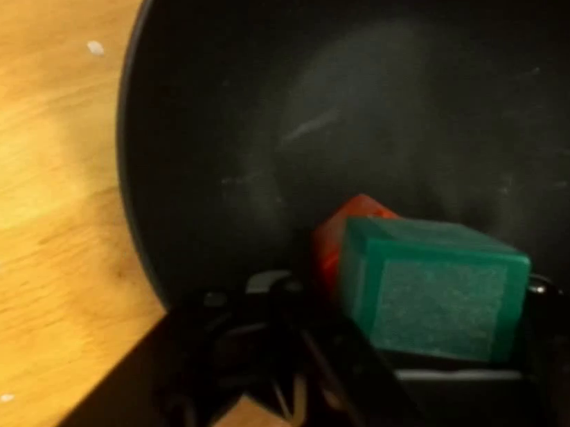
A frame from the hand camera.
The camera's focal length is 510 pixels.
Comparing the spot at <426, 293> with the spot at <492, 86>, the nearer to the camera is the spot at <426, 293>.
In this image, the depth of the spot at <322, 351> is roughly nine centimetres.
Looking through the camera, the spot at <237, 201> is about eighteen centimetres away.
The depth of the spot at <269, 41> is seventeen centimetres.
A straight line from the spot at <492, 86> to the spot at <426, 293> would be eleven centimetres long.
The camera sees the spot at <425, 128> at a depth of nineteen centimetres.
In camera coordinates, the spot at <559, 25> has a depth of seventeen centimetres.
